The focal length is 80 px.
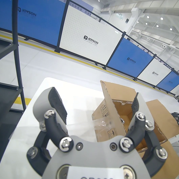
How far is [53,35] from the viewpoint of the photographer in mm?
1999

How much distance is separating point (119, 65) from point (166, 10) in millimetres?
4411

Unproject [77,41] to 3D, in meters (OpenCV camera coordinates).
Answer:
(-0.325, -1.235, 2.108)

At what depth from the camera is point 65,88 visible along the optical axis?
0.558 meters

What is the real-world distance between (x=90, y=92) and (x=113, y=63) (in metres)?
2.239

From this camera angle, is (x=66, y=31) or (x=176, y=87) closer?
(x=66, y=31)

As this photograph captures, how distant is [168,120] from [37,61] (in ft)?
6.820

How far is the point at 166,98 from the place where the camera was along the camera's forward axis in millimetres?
3297

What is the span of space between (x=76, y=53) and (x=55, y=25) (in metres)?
0.766

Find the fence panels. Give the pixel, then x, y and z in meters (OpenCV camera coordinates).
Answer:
[89, 39], at (0.004, -1.297, 2.063)

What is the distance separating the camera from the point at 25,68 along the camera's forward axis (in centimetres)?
140.2

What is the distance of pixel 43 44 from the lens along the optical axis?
2.229m

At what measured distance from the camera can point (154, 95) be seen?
2.880 m

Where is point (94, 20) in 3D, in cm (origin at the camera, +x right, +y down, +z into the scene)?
(10.5, -156.7, 178.1)

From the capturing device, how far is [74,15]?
1.713 m

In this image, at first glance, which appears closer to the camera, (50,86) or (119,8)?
(50,86)

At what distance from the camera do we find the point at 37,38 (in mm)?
2027
